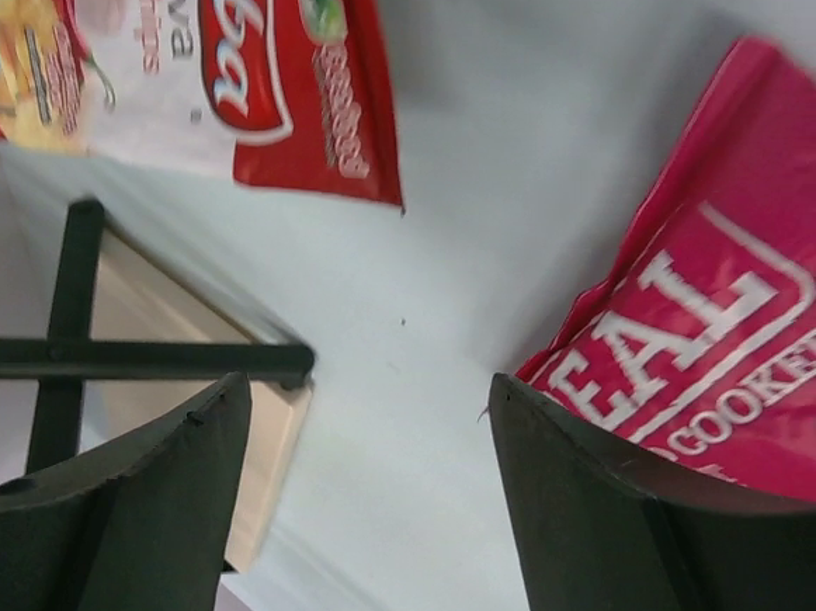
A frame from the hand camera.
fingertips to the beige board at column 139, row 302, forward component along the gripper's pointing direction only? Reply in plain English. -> The beige board at column 139, row 302: 0.202 m.
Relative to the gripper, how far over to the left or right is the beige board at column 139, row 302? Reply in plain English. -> Something like 0.183 m to the left.
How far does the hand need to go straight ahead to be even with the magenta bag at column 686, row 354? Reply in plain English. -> That'd be 0.027 m.
